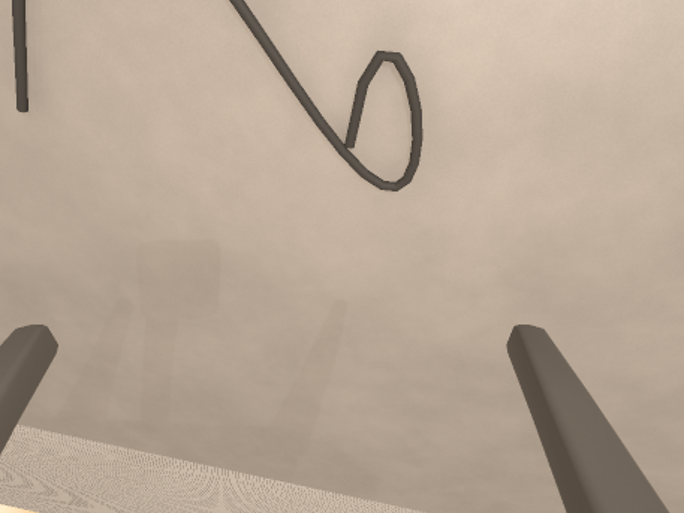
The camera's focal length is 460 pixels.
The spot at (x=14, y=319) sits 31.9 cm from the camera.
Relative to the camera, the spot at (x=232, y=299) sits at a depth of 27.7 cm.
The straight-line distance between the spot at (x=222, y=304) and the spot at (x=232, y=299) is 0.9 cm.
The spot at (x=222, y=304) sits 28.1 cm from the camera.
